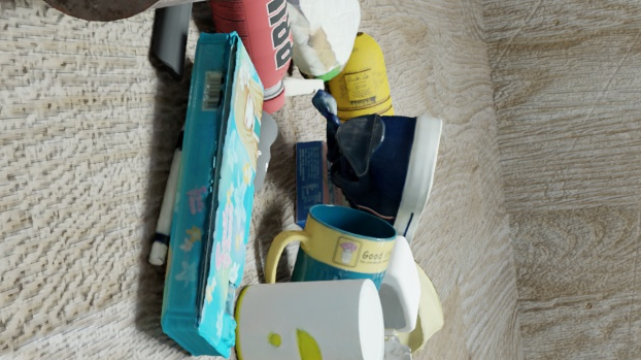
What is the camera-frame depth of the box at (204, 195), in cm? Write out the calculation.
Edge pixels: (237, 34), (194, 354)
Actual size across the line of sight ≈ 23.6 cm
Size in pixels = √((237 - 194)² + (354 - 34)²) = 323 px
Focal length ≈ 950 px
Depth = focal length · actual size / size in pixels = 950 · 23.6 / 323 = 69.4 cm
